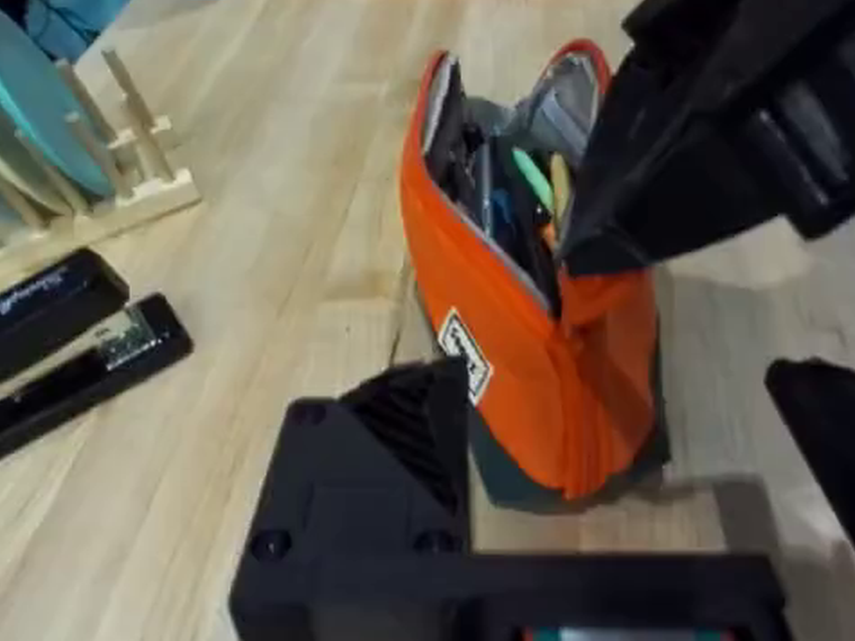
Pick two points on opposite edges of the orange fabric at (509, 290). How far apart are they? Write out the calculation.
Real size ≈ 13.3 cm
Edge pixels: (402, 175), (646, 437)
Size in the image = √((646 − 402)² + (437 − 175)²) = 358 px
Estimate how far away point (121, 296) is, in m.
0.299
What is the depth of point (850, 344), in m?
0.300
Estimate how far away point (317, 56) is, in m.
0.505
